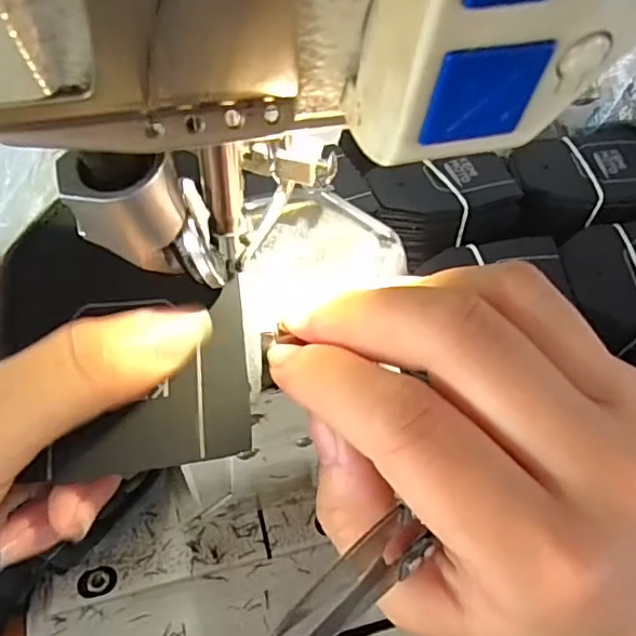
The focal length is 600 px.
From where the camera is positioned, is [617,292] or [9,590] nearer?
[9,590]

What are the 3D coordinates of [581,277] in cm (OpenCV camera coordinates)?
(13.4, -2.1, 30.6)

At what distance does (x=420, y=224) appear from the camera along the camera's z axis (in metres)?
0.320

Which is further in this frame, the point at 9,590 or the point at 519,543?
the point at 9,590

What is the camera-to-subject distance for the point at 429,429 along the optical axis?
0.112m

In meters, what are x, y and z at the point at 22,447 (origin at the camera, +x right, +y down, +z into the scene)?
(-0.059, 0.026, 0.120)

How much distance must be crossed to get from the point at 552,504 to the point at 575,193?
260 mm

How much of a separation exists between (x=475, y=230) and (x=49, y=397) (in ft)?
0.835

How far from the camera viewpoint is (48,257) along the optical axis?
14.9 centimetres

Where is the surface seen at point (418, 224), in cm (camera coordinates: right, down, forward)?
(5.3, -5.0, 32.1)

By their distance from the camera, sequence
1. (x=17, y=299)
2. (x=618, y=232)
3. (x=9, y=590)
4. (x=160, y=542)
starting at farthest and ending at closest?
(x=618, y=232)
(x=160, y=542)
(x=9, y=590)
(x=17, y=299)

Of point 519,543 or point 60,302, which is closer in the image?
point 519,543

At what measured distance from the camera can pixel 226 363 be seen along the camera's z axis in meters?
0.148

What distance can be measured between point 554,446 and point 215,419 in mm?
74

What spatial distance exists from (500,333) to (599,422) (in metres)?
0.028

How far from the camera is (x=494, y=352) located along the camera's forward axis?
4.50 inches

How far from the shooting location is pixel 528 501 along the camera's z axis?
4.41 inches

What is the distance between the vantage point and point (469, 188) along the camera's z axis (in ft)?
1.067

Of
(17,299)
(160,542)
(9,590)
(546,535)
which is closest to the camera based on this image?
(546,535)

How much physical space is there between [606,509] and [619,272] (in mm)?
226

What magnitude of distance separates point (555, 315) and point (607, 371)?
0.054 feet

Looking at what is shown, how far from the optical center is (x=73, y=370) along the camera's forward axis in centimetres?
12.4

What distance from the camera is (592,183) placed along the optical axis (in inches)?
12.98
